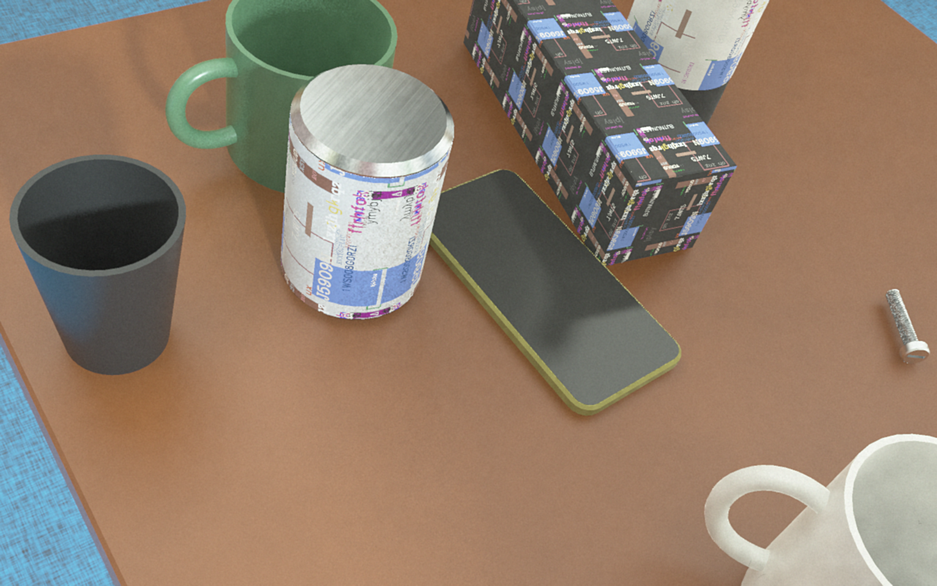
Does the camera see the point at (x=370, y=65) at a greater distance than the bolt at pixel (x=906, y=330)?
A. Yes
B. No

B. No

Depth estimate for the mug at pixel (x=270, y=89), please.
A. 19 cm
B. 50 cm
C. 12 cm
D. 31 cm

B. 50 cm

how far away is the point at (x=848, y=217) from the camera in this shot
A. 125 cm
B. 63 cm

B. 63 cm

